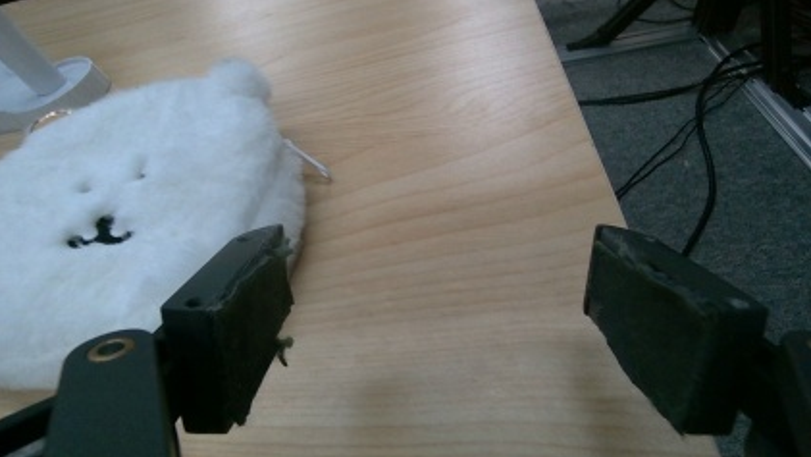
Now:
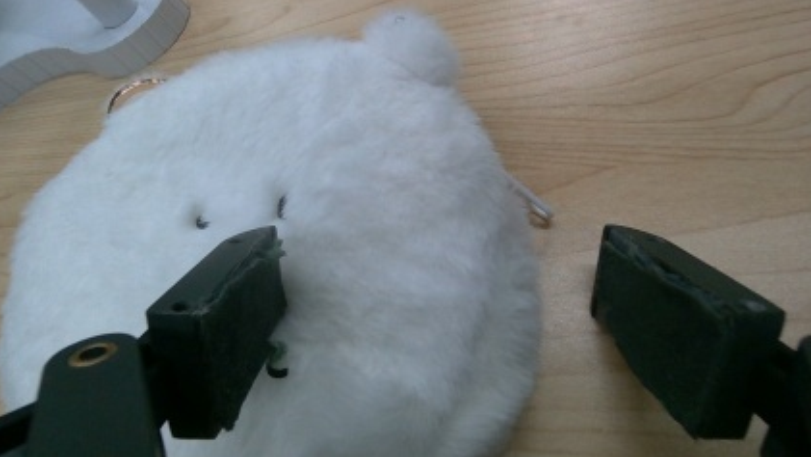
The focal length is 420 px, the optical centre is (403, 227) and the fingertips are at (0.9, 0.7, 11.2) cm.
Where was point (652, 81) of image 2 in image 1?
[400, 100]
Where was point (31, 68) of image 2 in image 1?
out of view
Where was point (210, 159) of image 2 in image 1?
[100, 150]
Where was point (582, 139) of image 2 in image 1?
[358, 134]
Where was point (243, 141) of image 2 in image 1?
[123, 137]
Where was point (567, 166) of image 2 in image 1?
[347, 149]
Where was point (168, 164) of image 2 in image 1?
[69, 161]
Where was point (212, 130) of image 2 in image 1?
[104, 133]
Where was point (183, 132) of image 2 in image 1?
[83, 136]
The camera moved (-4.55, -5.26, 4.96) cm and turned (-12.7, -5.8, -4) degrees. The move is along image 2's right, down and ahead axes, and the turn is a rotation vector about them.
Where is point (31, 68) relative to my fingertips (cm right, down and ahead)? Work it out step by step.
Same point in image 1: out of view, so can't triangulate
Estimated depth ≈ 21.7 cm
Right of the camera ≈ -19.4 cm
Down from the camera ≈ -8.3 cm
From the fingertips = (right, down, depth) − fingertips = (-19.4, -8.3, 21.7) − (0.9, 0.7, 11.2) = (-20.3, -9.0, 10.5) cm
Between the fingers? no
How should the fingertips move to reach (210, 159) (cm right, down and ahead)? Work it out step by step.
Same point in image 1: (100, 150)
Lens distortion: small
Without the rotation = (100, 150) rotated by (12.7, 5.8, 4) degrees = (151, 36)
Disparity in y = 36 − 159 = -123 px
Pixels from centre = 36 − 227 = -191 px
Depth = (focal length × move down − pixels from centre × move ahead) / disparity = (420 × (-5.26) − (-191) × 4.96) / (-123) = (-2209.2 − (-947.36)) / (-123) = -1261.84 / (-123) = 10.3 cm
Right of the camera = (x − centre x) × depth / focal length = (210 − 403) × 10.3 / 420 = -4.7 cm
Down from the camera = (y − centre y) × depth / focal length = (159 − 227) × 10.3 / 420 = -1.7 cm
From the fingertips = (right, down, depth) − fingertips = (-4.7, -1.7, 10.3) − (0.9, 0.7, 11.2) = (-5.6, -2.4, -0.9) cm
Between the fingers? no
